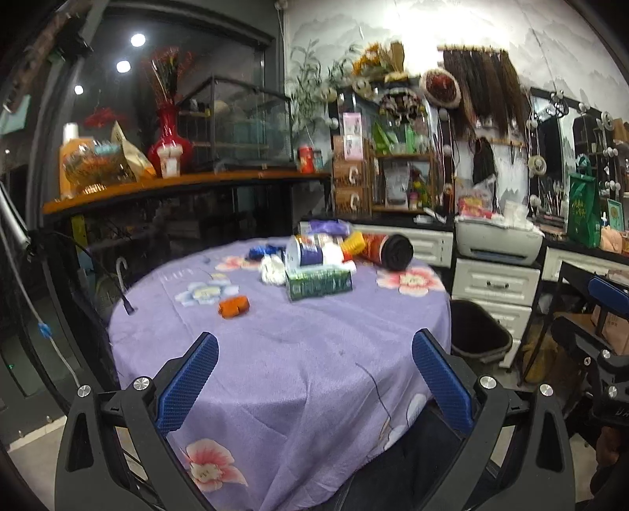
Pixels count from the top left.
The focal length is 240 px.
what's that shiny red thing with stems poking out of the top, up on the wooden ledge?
it's a red vase holding some dried-looking stems.
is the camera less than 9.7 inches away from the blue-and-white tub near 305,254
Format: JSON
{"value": false}
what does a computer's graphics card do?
it handles the work of drawing images and video for the screen.
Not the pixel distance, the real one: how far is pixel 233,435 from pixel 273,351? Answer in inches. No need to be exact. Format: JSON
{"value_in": 5}
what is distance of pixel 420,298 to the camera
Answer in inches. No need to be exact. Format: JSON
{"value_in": 16}
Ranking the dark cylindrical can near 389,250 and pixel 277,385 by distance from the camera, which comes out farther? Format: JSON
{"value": "dark cylindrical can near 389,250"}
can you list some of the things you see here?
table, drawers, trash bin, vase, hair bundles, shelves
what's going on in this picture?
a gripper is facing a round table with a purple floral cloth and a small pile of items on it, in a cluttered room with cabinets and hair hanging on the wall.
